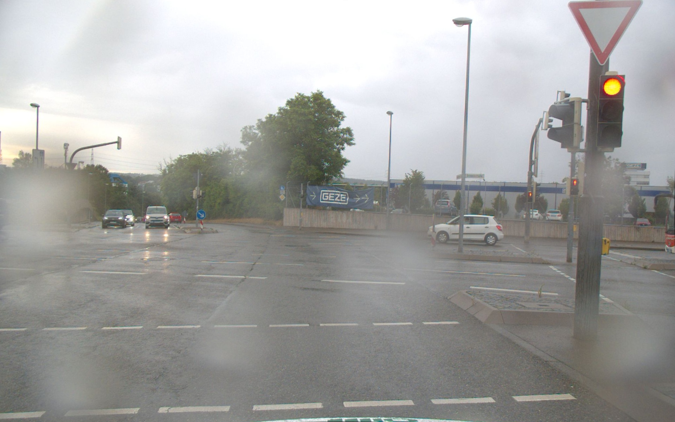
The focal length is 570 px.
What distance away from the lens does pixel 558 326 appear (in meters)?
7.73

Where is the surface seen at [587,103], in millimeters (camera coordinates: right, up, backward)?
(3013, 1218, -7002)

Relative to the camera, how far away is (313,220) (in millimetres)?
45228

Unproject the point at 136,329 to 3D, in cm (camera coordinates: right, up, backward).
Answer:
(-262, -148, -722)

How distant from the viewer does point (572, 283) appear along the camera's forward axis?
42.3 ft

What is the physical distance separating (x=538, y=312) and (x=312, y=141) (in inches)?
1605

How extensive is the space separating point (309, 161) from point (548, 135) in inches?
1737

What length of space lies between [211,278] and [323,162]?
126ft

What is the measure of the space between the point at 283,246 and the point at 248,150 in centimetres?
4501

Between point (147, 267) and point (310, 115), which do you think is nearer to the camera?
point (147, 267)

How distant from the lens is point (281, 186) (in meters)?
47.7

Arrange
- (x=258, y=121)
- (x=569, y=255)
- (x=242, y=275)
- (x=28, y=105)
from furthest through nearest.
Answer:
(x=258, y=121), (x=28, y=105), (x=569, y=255), (x=242, y=275)

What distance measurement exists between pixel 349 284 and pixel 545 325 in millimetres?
4669

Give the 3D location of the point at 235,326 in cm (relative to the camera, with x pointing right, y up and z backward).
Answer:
(-138, -146, -729)

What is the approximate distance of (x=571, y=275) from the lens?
47.5ft

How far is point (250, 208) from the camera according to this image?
219 ft

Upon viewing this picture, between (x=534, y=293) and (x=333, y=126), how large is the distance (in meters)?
42.8

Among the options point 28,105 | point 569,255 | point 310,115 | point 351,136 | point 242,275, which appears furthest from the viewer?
point 351,136

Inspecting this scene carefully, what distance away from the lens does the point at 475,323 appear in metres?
7.72

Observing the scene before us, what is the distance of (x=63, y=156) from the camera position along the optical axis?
39.3 m

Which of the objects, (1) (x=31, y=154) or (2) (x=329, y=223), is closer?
(1) (x=31, y=154)

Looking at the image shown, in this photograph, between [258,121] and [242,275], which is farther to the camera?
[258,121]

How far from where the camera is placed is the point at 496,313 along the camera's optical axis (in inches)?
315
